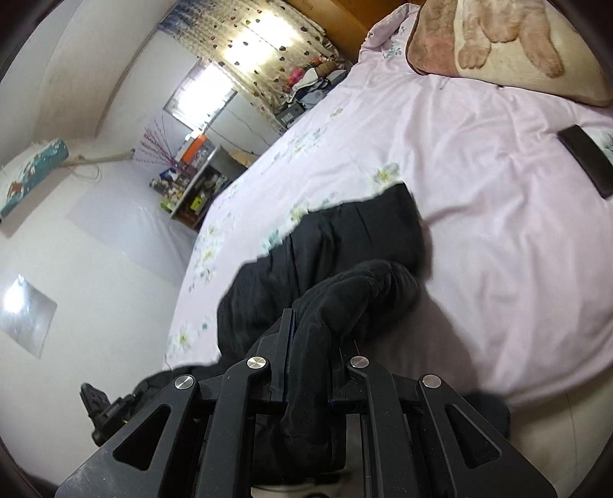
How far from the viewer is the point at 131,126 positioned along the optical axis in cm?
158.2

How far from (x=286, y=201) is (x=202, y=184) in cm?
162.0

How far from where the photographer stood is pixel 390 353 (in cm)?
25.1

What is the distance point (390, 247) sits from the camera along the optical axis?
30.4 centimetres

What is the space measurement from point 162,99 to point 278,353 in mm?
2439

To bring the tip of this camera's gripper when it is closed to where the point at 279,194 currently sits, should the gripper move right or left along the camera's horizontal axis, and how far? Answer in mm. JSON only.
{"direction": "left", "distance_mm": 86}

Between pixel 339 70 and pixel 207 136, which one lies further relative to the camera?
pixel 207 136

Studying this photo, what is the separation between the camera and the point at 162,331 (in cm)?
135.5

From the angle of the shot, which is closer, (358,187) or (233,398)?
(233,398)

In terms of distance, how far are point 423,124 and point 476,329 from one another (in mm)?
437

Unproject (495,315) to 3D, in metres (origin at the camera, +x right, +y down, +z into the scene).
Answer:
(0.210, 0.065, 0.188)

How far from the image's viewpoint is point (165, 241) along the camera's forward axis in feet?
5.783

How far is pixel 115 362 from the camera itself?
0.979 m

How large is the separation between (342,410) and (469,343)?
0.723 ft

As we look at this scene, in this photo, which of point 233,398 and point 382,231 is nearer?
point 233,398

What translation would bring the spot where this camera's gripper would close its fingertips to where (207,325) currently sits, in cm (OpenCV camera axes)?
(-30.0, 17.4, 53.6)

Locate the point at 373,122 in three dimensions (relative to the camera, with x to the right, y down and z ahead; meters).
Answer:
(0.199, -0.388, 0.578)

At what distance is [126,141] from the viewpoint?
1662 millimetres

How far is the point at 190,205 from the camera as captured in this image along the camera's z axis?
2.012 m

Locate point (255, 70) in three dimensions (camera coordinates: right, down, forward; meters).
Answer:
(-0.406, -1.548, 1.477)

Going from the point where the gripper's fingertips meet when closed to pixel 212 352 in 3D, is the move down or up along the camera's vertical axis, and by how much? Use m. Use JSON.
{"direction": "down", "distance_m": 0.221}

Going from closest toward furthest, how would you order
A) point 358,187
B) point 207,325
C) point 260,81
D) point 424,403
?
point 424,403 → point 358,187 → point 207,325 → point 260,81

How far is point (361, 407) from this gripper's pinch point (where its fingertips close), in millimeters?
68

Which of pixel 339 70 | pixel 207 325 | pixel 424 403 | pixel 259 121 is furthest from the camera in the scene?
pixel 259 121

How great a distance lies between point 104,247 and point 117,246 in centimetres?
11.2

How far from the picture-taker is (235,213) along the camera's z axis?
998 mm

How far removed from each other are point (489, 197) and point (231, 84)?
2106mm
